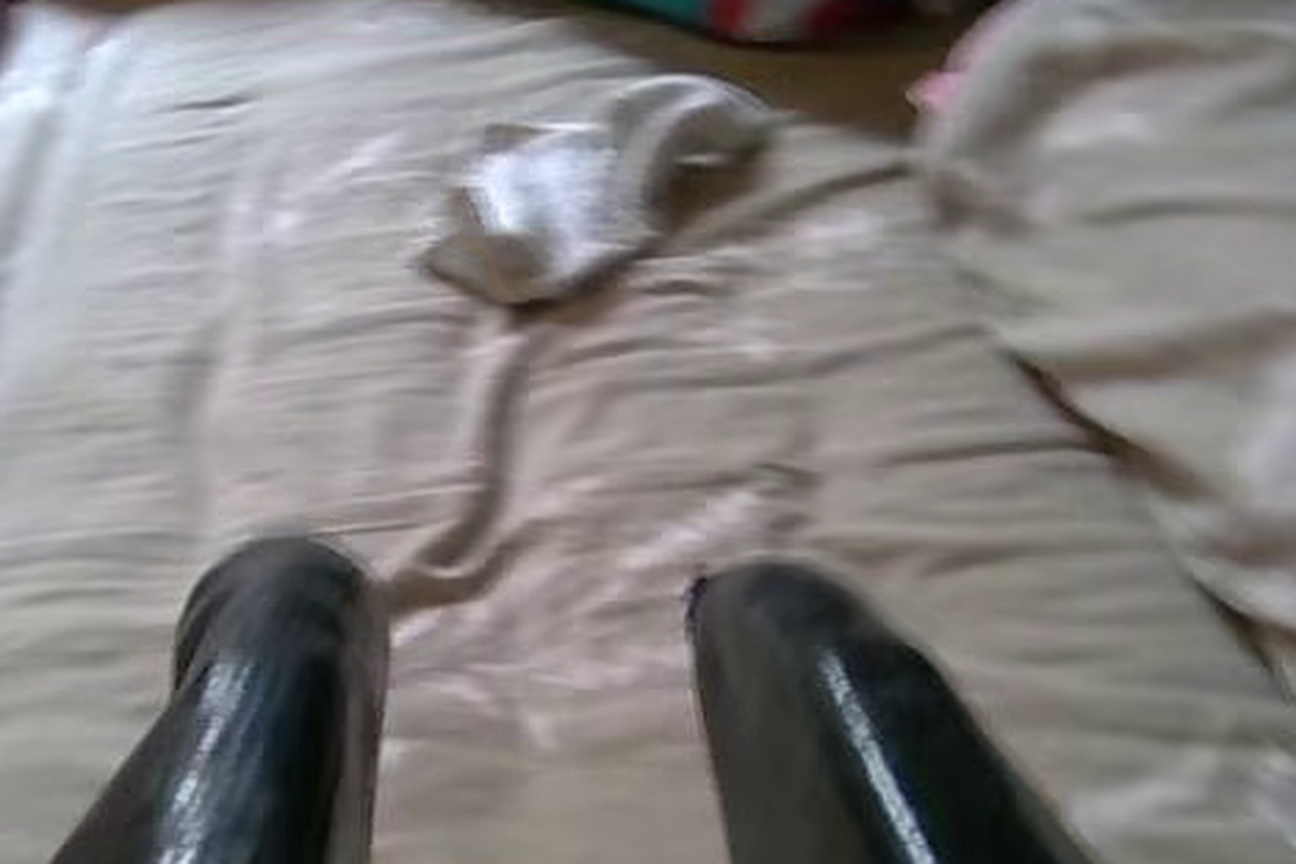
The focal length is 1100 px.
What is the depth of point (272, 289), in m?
0.53
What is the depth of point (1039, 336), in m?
0.38
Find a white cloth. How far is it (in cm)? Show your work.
Pixel: (585, 186)
Edges: (457, 287), (695, 75)
Span in pixels = sqrt((695 - 457)^2 + (287 - 75)^2) = 319 px
Real span ≈ 15.7 cm
Distance from the camera = focal length * real span / span in pixels = 1100 * 15.7 / 319 = 54.1 cm
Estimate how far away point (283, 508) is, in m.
0.43
